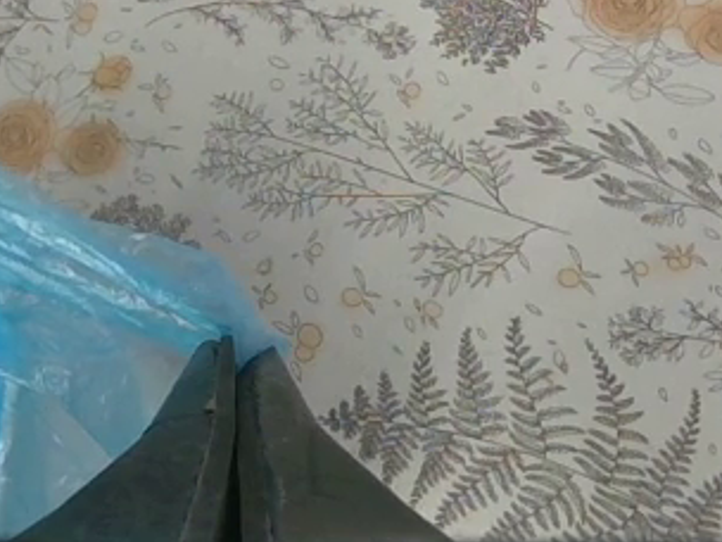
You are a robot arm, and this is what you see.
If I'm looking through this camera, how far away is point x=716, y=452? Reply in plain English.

Maybe 399 millimetres.

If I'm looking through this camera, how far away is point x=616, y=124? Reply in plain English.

Maybe 439 millimetres.

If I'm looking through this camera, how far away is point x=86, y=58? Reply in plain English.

Maybe 489 millimetres.

